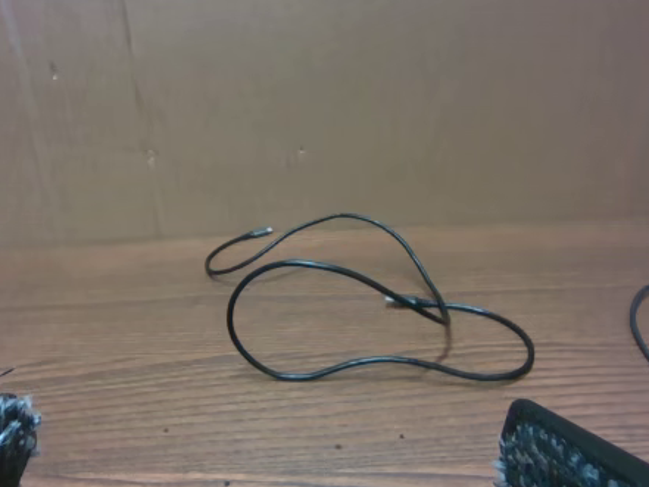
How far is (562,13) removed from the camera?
55.1 centimetres

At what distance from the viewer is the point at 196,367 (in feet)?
1.285

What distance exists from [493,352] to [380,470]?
0.156m

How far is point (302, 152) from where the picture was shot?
0.599 meters

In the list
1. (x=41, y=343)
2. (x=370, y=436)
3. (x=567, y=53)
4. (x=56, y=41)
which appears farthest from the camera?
(x=567, y=53)

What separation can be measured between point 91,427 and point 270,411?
0.131 metres

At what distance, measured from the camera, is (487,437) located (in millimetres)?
325

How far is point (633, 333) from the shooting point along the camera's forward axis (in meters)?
0.425

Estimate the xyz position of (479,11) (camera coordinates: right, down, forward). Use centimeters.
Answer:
(16.8, -25.5, 54.5)

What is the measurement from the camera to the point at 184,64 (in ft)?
1.795

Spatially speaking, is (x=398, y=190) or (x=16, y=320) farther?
(x=398, y=190)

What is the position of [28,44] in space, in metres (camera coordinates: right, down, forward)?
(-0.347, -0.234, 0.524)

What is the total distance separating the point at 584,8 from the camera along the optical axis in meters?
0.550

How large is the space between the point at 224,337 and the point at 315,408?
12.1 cm

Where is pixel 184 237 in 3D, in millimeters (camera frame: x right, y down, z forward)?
(-190, -8, 631)

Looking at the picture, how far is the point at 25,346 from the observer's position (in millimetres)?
416

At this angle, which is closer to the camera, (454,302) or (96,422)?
(96,422)

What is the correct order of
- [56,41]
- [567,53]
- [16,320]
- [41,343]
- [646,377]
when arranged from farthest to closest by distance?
[567,53]
[56,41]
[16,320]
[41,343]
[646,377]

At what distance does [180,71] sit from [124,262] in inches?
9.50

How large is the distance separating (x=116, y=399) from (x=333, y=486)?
18.1 centimetres

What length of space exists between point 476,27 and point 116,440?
54.4 cm

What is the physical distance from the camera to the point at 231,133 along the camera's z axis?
0.584m

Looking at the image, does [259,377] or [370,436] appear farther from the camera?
[259,377]
